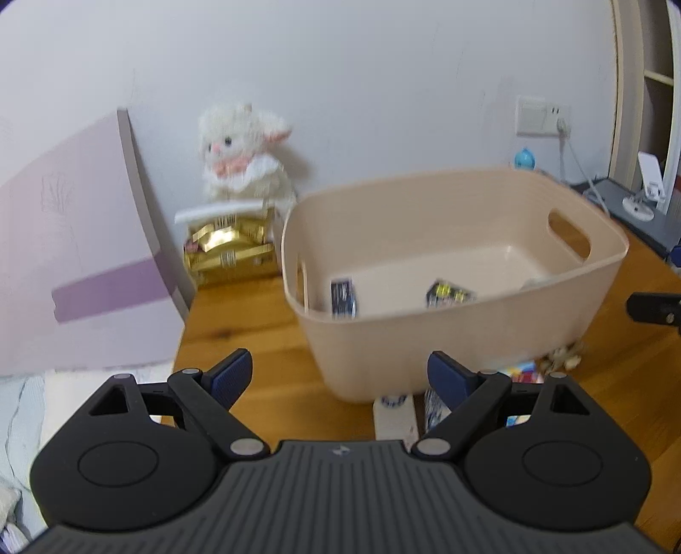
- far object the point at [587, 300] vs the point at [87, 280]: The point at [87, 280]
- distance between the point at [587, 300] and the point at [134, 304]: 73 centimeters
- the point at [350, 9] depth (from camera): 41 centimeters
- the point at [87, 280]–the point at [473, 339] distance: 71 centimeters
